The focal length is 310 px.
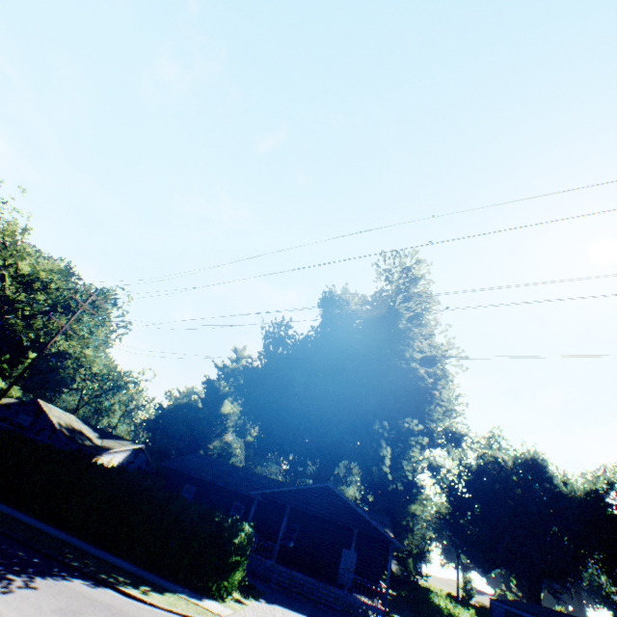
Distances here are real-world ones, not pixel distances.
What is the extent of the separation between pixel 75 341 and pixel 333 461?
40.1 m

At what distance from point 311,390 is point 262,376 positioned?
7483mm

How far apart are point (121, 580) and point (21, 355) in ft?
238

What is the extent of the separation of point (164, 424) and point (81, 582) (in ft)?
186

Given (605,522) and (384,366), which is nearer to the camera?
(384,366)

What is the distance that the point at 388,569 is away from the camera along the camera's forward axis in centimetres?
2020

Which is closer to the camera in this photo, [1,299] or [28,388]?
[1,299]

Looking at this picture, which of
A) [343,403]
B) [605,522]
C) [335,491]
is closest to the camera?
[335,491]

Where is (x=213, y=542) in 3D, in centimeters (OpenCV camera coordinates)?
(-432, 1064, 1404)

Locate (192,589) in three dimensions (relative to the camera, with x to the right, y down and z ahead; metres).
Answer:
(-5.07, 12.26, 13.46)

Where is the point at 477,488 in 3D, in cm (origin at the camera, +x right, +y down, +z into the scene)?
(2706, 2876, 4934)

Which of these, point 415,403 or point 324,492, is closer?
point 324,492

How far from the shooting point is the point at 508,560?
4300 cm

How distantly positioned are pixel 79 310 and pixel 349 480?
7093 centimetres

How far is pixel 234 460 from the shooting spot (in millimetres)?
59812

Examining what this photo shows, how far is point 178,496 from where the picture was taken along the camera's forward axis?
15453mm

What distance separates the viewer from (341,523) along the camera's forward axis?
21859mm

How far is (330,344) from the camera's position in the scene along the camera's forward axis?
30219 millimetres

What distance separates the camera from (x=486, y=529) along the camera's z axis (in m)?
44.3

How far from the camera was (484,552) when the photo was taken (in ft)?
141

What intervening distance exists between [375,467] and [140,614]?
20.3 metres

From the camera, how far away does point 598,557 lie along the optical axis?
4247 centimetres

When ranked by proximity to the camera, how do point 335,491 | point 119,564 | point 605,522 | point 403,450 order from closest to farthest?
point 119,564 < point 335,491 < point 403,450 < point 605,522
